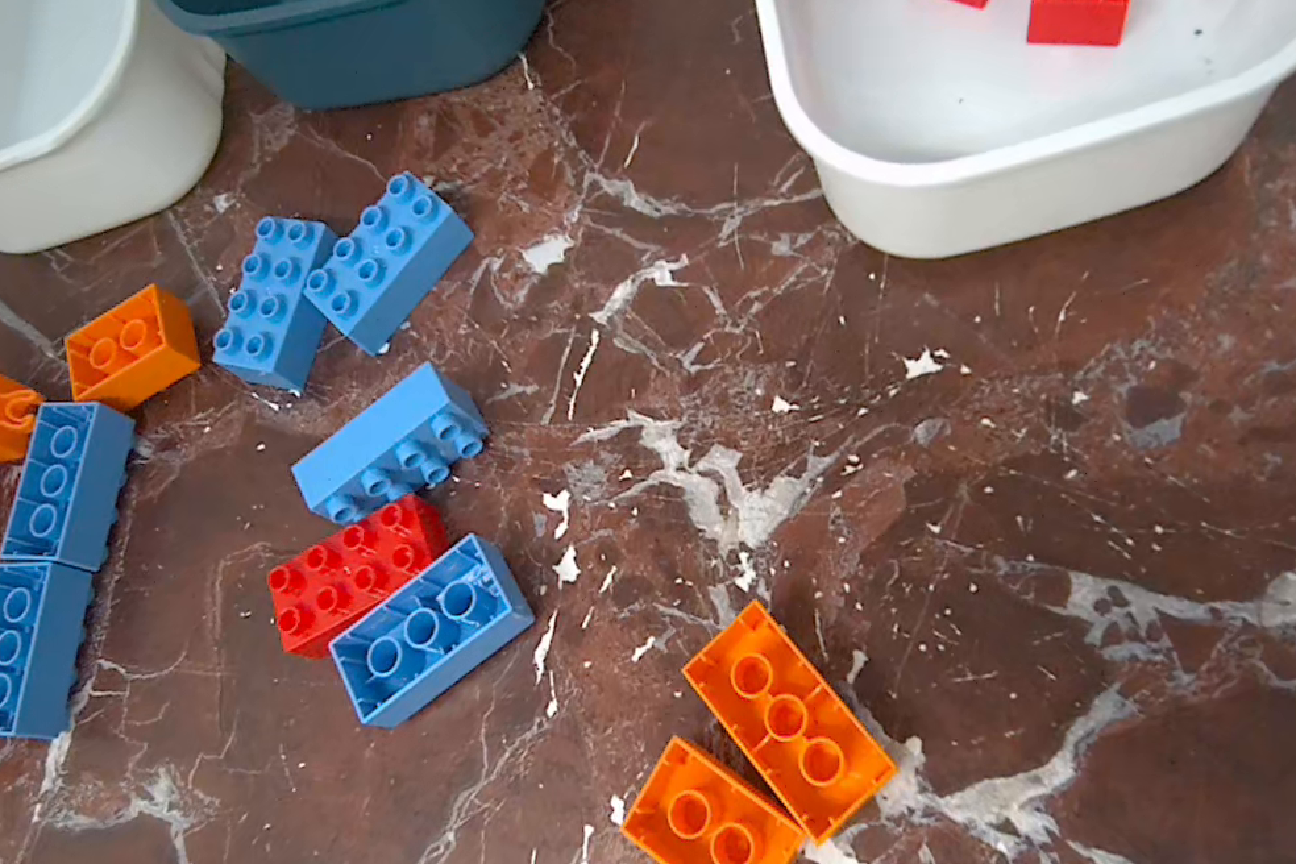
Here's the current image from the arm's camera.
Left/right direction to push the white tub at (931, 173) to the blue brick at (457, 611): left.
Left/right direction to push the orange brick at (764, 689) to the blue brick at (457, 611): left.
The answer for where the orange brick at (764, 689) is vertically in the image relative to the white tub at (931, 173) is down.
